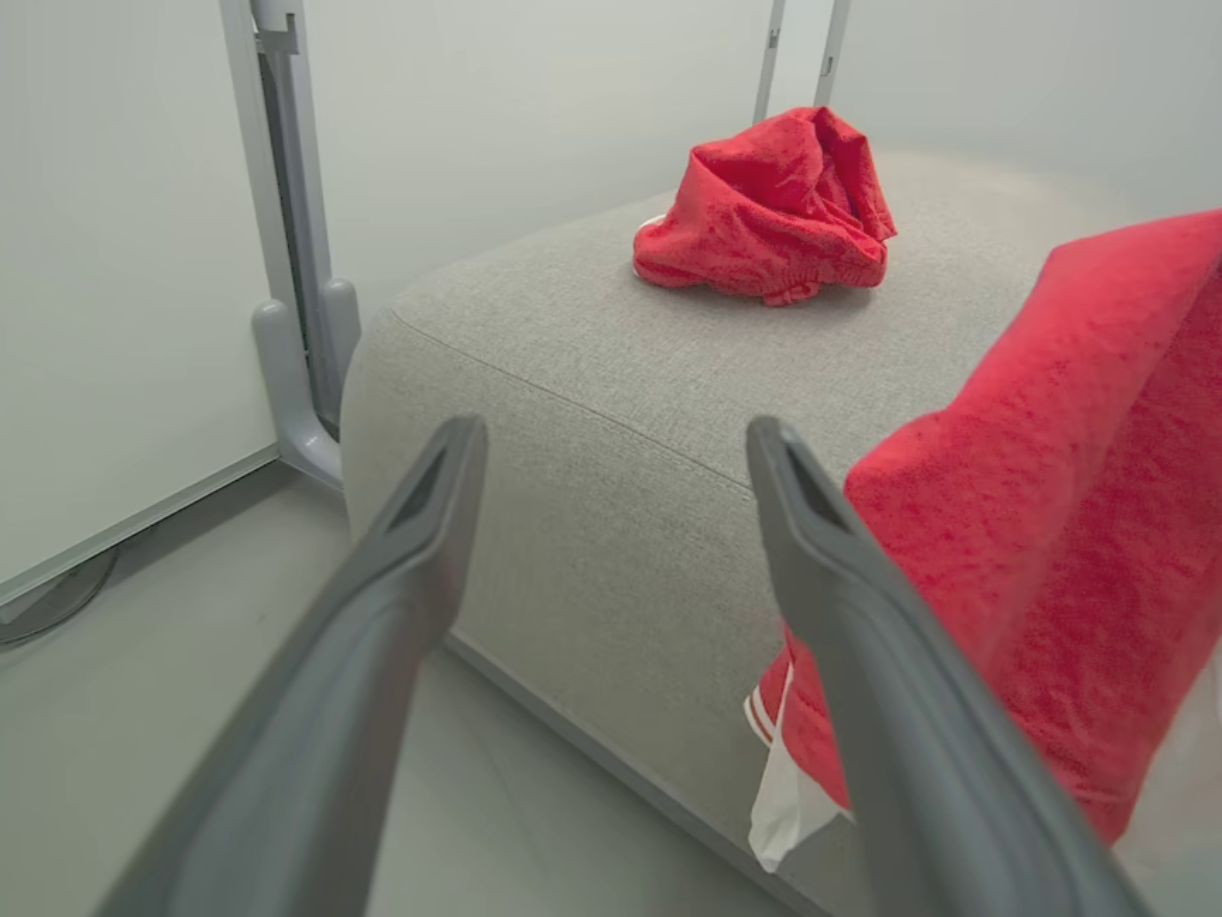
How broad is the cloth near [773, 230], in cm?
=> around 10.9 centimeters
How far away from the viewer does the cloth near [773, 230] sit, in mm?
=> around 414 millimeters
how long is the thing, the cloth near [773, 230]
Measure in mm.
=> around 162 millimeters
